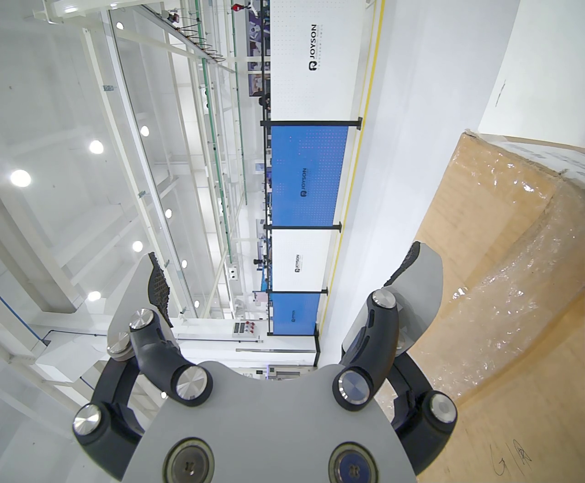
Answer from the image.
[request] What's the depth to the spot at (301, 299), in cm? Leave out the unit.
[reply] 428.8
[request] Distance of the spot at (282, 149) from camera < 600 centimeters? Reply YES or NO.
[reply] YES.
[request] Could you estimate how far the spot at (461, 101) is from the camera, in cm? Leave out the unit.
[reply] 109.3
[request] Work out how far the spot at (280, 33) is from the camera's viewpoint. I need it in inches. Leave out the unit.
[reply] 82.9
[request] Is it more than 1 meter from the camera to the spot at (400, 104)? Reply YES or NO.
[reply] YES.
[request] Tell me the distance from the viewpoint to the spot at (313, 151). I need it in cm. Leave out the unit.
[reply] 275.0
